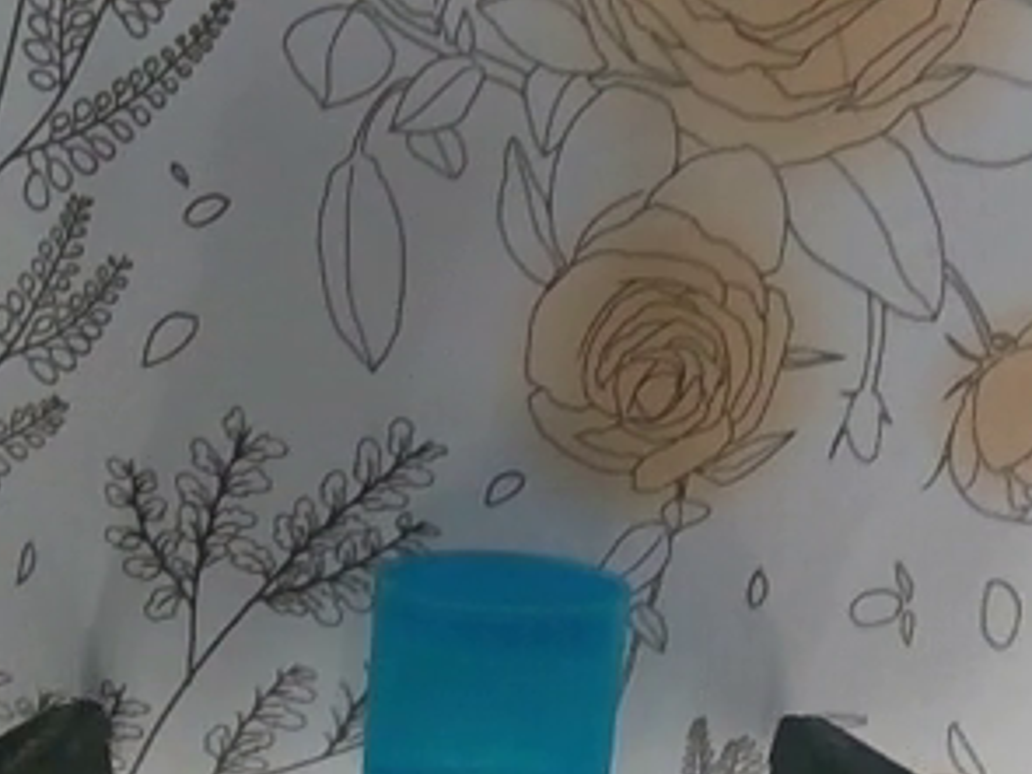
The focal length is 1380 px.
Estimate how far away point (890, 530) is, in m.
0.146
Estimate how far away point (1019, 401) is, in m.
0.141
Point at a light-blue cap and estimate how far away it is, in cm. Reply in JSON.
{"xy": [495, 709], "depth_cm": 13.9}
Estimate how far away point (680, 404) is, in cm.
14.0
